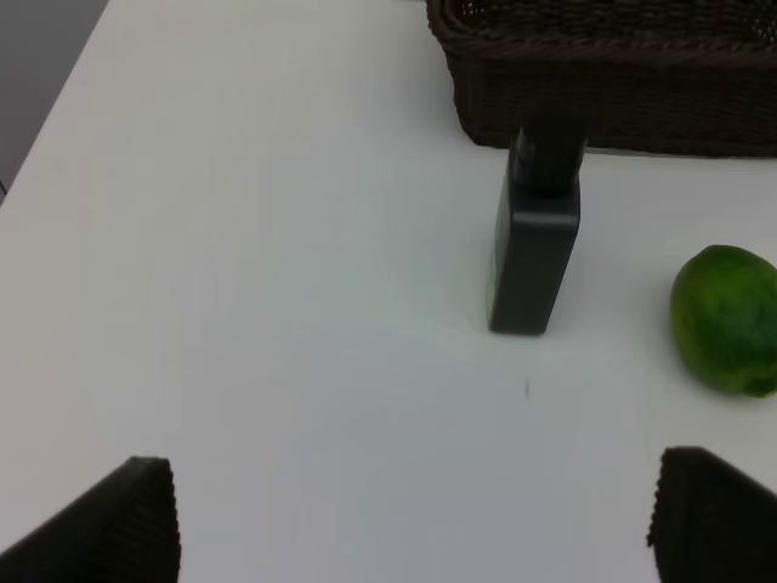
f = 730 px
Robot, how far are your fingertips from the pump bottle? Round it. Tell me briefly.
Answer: My estimate: 25 centimeters.
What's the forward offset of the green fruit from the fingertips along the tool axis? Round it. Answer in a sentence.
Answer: I'd say 24 centimeters.
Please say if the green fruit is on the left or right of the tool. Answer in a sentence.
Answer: The answer is right.
